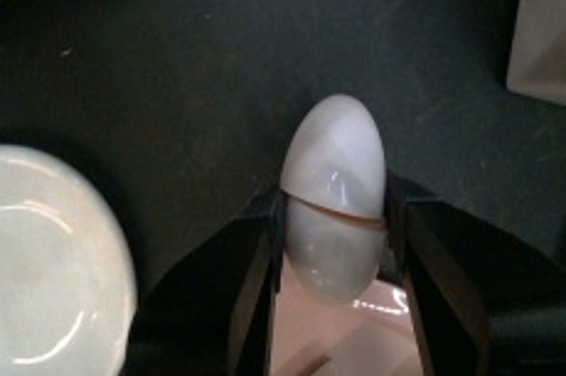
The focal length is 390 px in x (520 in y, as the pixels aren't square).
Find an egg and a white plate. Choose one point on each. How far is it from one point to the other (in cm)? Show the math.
Egg: pixel (333, 173), depth ≈ 12.8 cm
White plate: pixel (67, 274), depth ≈ 17.7 cm
Gap across the image ≈ 12.6 cm
Depth gap = 17.7 - 12.8 = 4.9 cm
Straight-line distance = √(gap across the image² + depth gap²) = √(12.6² + 4.9²) = 13.5 cm
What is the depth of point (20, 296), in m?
0.17
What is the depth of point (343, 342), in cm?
20.4
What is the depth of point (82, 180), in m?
0.17
